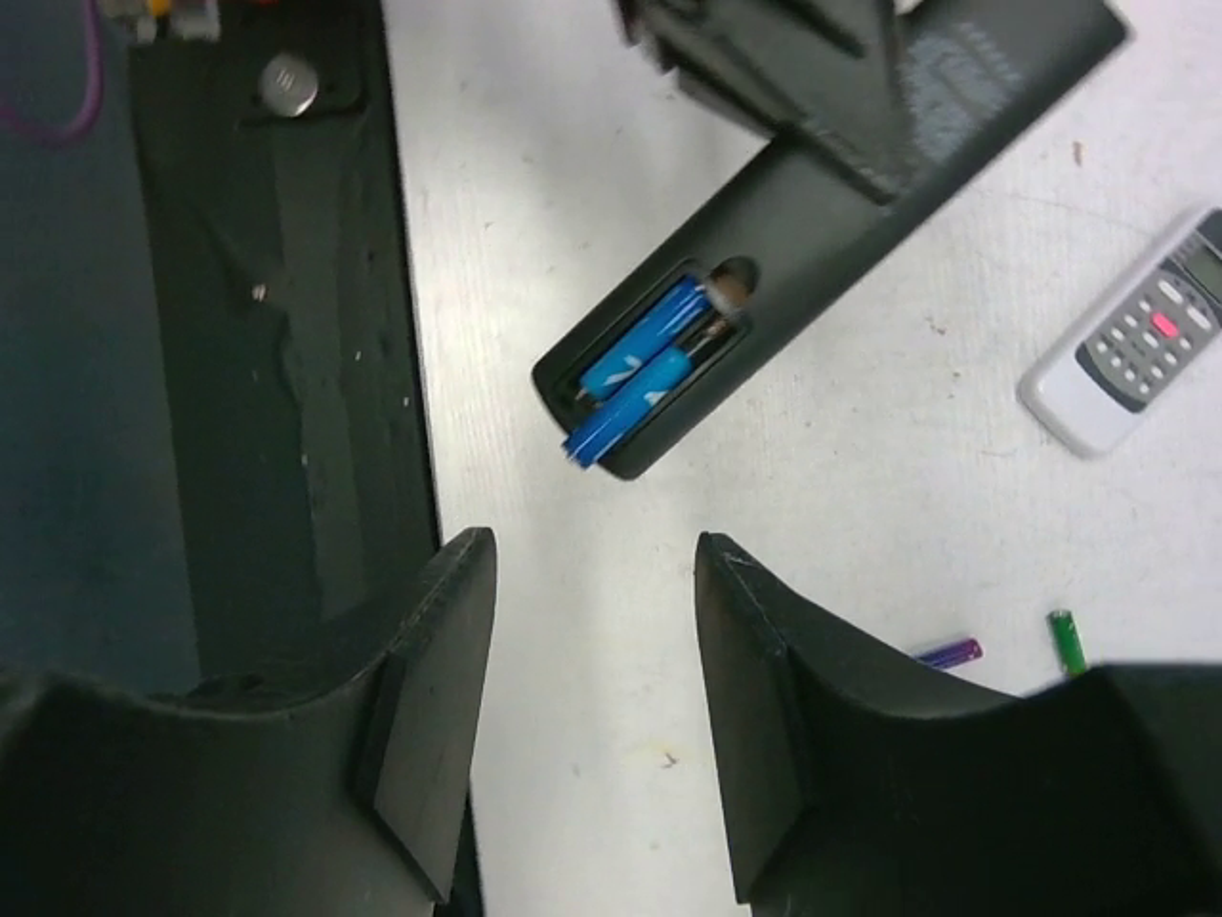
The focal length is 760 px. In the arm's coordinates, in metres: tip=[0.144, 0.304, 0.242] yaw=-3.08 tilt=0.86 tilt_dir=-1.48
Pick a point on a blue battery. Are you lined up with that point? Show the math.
Blue battery: pixel (631, 405)
Where the gripper would land, going straight down: (614, 490)
Offset right in the picture: about 0.007 m
Offset up in the picture: about 0.033 m
Picture right, in the arm's axes = (cos(yaw), sin(yaw)) = (cos(-3.08), sin(-3.08)) = (-0.998, -0.062)
Picture up, in the arm's axes = (-sin(yaw), cos(yaw)) = (0.062, -0.998)
Move = offset right * picture right + offset up * picture up = 0.007 * (-0.998, -0.062) + 0.033 * (0.062, -0.998) = (-0.005, -0.033) m
New position = tip + move = (0.144, 0.304) + (-0.005, -0.033) = (0.139, 0.271) m
Length of the move = sqrt((-0.005)^2 + (-0.033)^2) = 0.033 m
Lined up (within 0.02 m)? 0.033 >= 0.02, so no
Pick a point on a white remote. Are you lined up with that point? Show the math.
White remote: pixel (1121, 354)
Where the gripper would land, going straight down: (614, 490)
Offset right in the picture: about 0.247 m
Offset up in the picture: about 0.069 m
Picture right, in the arm's axes = (cos(yaw), sin(yaw)) = (cos(-3.08), sin(-3.08)) = (-0.998, -0.062)
Picture up, in the arm's axes = (-sin(yaw), cos(yaw)) = (0.062, -0.998)
Move = offset right * picture right + offset up * picture up = 0.247 * (-0.998, -0.062) + 0.069 * (0.062, -0.998) = (-0.242, -0.084) m
New position = tip + move = (0.144, 0.304) + (-0.242, -0.084) = (-0.098, 0.220) m
Length of the move = sqrt((-0.242)^2 + (-0.084)^2) = 0.256 m
Lined up (within 0.02 m)? 0.256 >= 0.02, so no
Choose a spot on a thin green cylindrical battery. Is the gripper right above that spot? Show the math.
Thin green cylindrical battery: pixel (1062, 625)
Where the gripper would land, going straight down: (614, 490)
Offset right in the picture: about 0.227 m
Offset up in the picture: about -0.067 m
Picture right, in the arm's axes = (cos(yaw), sin(yaw)) = (cos(-3.08), sin(-3.08)) = (-0.998, -0.062)
Picture up, in the arm's axes = (-sin(yaw), cos(yaw)) = (0.062, -0.998)
Move = offset right * picture right + offset up * picture up = 0.227 * (-0.998, -0.062) + (-0.067) * (0.062, -0.998) = (-0.231, 0.053) m
New position = tip + move = (0.144, 0.304) + (-0.231, 0.053) = (-0.087, 0.357) m
Length of the move = sqrt((-0.231)^2 + 0.053^2) = 0.237 m
Lined up (within 0.02 m)? 0.237 >= 0.02, so no
